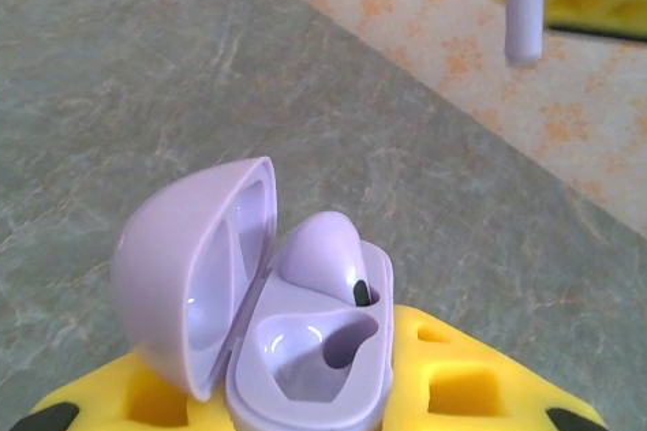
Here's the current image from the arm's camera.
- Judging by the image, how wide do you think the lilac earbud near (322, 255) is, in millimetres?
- My estimate is 12mm.
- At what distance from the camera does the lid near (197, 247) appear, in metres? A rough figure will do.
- Close to 0.06m.
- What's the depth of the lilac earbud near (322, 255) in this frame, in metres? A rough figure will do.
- 0.08m from the camera.
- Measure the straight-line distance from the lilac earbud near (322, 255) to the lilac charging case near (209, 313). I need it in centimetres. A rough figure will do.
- My estimate is 2cm.
